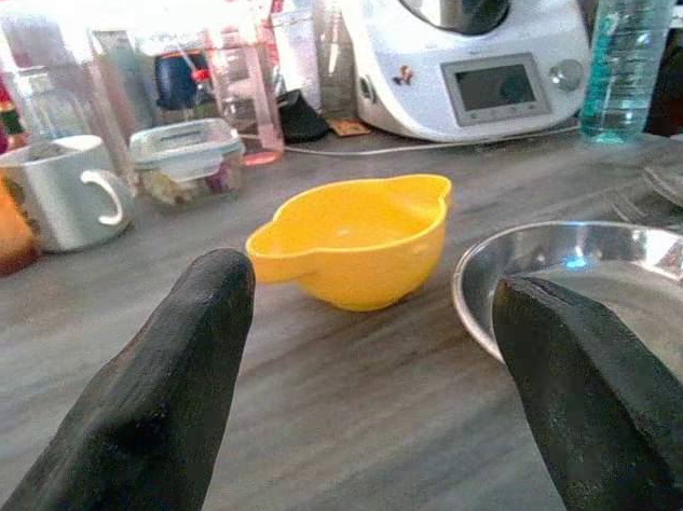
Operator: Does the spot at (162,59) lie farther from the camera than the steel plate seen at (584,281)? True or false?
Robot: true
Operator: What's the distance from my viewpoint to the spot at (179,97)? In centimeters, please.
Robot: Depth: 60.8 centimeters.
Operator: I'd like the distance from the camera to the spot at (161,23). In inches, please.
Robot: The depth is 23.5 inches.
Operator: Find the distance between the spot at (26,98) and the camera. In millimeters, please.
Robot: About 423 millimeters.
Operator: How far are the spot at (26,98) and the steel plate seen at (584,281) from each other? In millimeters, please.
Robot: I get 507 millimeters.
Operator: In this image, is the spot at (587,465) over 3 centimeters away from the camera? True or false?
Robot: true
